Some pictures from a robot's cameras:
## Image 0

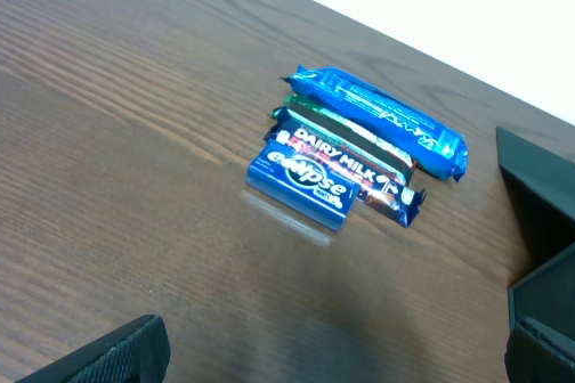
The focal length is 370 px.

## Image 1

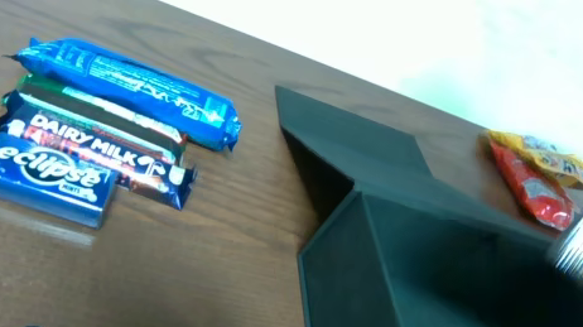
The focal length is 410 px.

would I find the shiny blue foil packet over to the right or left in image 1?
left
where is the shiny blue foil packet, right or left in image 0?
right
